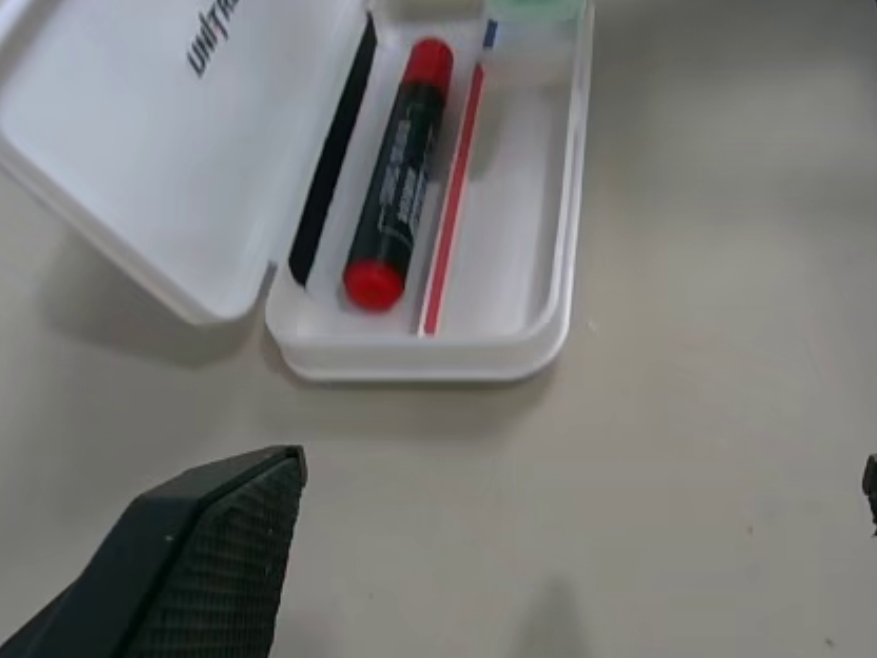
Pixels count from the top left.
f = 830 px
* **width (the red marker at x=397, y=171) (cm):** 1.6
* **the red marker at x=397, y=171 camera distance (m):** 0.256
